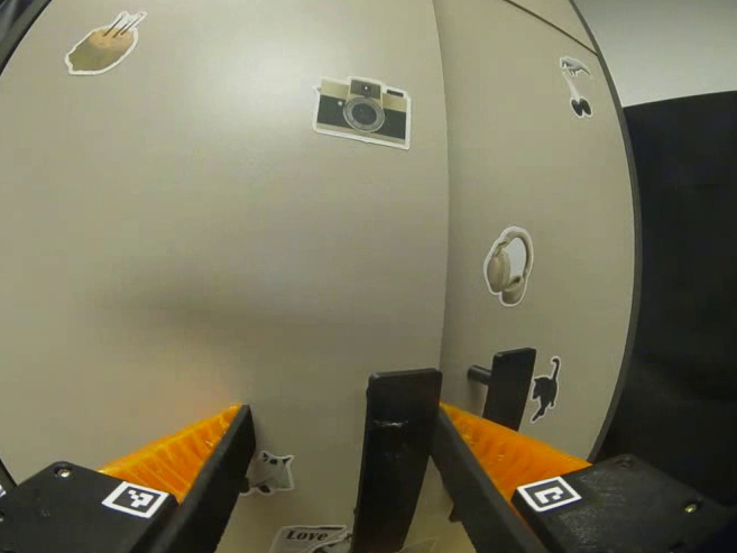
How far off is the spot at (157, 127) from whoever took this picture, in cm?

Roughly 11.8 centimeters from the viewpoint.

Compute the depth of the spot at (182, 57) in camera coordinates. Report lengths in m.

It's about 0.119 meters away.

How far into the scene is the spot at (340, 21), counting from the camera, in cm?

Close to 14.7 centimeters.

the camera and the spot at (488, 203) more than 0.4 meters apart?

No

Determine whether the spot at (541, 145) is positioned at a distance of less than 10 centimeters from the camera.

No

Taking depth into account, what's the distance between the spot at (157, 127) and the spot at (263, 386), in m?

It comes to 0.132 meters.

